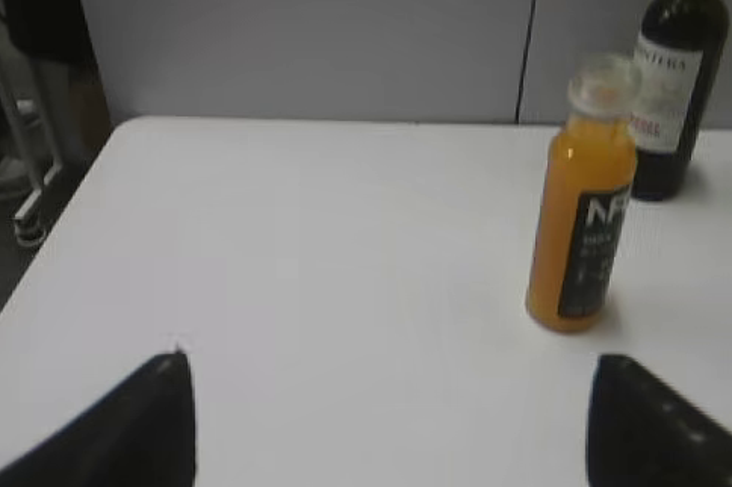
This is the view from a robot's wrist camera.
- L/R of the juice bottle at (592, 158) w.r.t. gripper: Right.
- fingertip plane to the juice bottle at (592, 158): 33.3 cm.
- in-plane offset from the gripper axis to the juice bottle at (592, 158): 12.6 cm to the right, 5.5 cm down.
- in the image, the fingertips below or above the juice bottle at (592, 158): Below.
